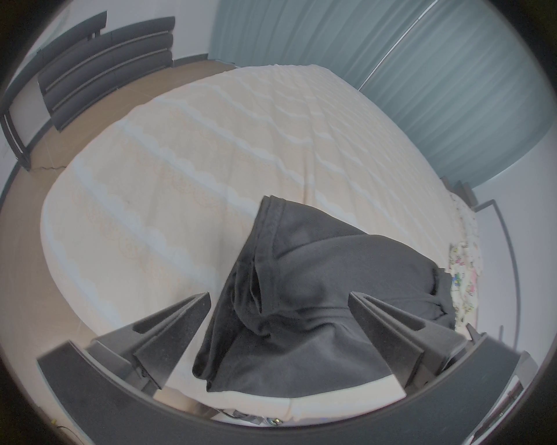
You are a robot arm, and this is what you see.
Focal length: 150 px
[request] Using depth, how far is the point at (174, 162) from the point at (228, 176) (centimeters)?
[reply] In the real scene, the point at (174, 162) and the point at (228, 176) are separated by 6.1 centimeters, point to point.
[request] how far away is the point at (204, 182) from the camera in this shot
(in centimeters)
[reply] In camera coordinates, the point at (204, 182) has a depth of 14.1 centimeters.
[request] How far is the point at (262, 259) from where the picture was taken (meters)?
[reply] In this image, the depth of the point at (262, 259) is roughly 0.129 meters.
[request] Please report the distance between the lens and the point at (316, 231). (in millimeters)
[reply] The point at (316, 231) lies at roughly 161 millimeters from the camera.
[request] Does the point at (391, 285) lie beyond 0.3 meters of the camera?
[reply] no
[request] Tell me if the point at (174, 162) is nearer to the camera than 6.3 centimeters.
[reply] no
